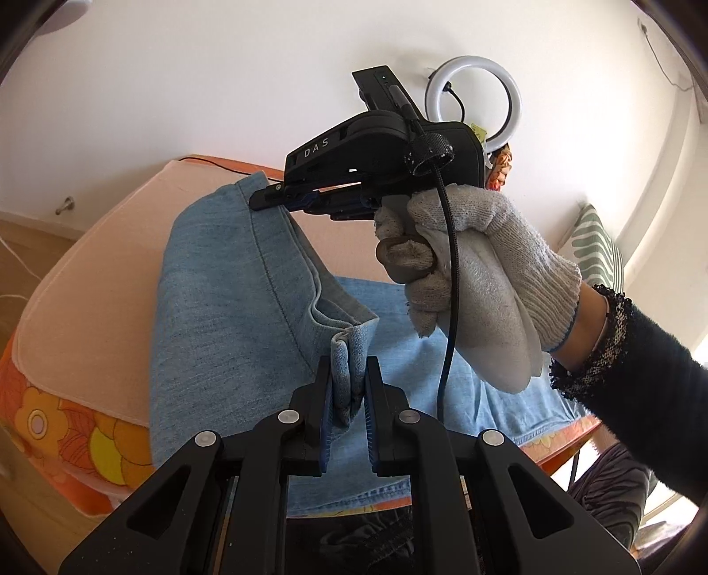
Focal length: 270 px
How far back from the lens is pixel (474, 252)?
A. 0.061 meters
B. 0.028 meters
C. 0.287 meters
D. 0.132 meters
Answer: D
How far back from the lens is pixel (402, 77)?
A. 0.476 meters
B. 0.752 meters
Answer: A
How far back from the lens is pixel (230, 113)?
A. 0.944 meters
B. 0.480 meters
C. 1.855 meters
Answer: B
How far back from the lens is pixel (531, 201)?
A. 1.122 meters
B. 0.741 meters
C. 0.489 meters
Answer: B
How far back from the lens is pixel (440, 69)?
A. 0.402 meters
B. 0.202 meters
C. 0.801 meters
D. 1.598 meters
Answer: A
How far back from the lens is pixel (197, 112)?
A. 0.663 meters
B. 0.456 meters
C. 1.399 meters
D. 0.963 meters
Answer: B
